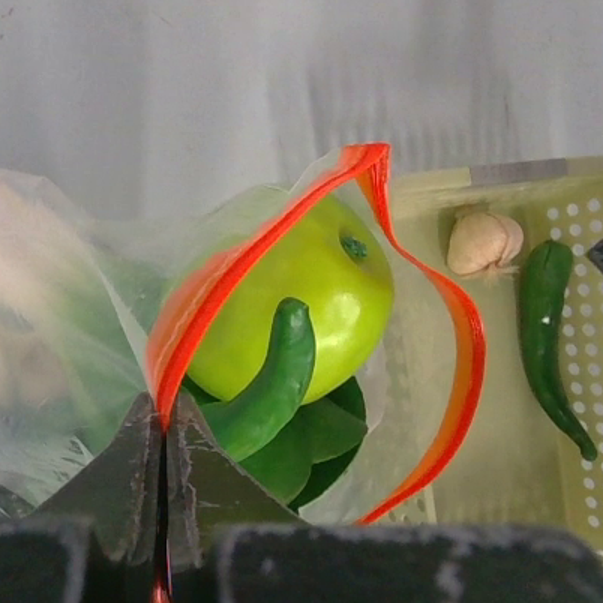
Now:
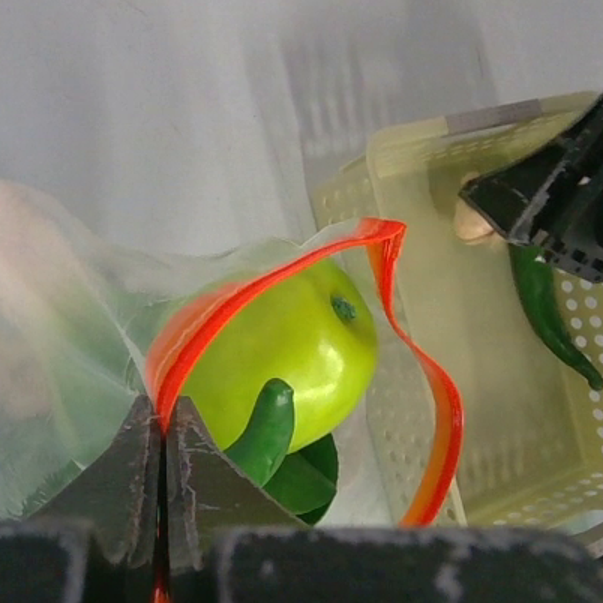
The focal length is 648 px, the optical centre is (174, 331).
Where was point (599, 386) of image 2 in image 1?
[592, 456]
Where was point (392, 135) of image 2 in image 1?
[412, 181]
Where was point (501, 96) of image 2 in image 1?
[525, 148]
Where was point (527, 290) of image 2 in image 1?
[529, 349]
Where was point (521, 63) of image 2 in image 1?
[549, 116]
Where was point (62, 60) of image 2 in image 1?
[79, 64]
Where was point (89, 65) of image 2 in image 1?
[106, 72]
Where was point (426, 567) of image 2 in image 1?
on the gripper
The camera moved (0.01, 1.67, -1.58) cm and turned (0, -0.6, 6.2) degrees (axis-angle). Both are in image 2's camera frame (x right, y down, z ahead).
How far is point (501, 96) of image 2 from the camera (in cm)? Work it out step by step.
Same point in image 1: (525, 148)
Lens distortion: small
Corrected for the turn = (525, 148) rotated by (0, 0.6, -6.2) degrees = (512, 110)
Shift in y = 110 - 96 = 14 px
Pixels from centre = 110 - 331 = -221 px
Depth = (focal length * move down - pixels from centre * move ahead) / shift = (648 * 1.67 - (-221) * (-1.58)) / 14 = (1082.16 - 349.18) / 14 = 732.98 / 14 = 52.4 cm
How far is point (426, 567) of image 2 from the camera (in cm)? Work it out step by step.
Same point in image 1: it moves with the camera, so can't triangulate
Depth by eye: about 3.3 cm
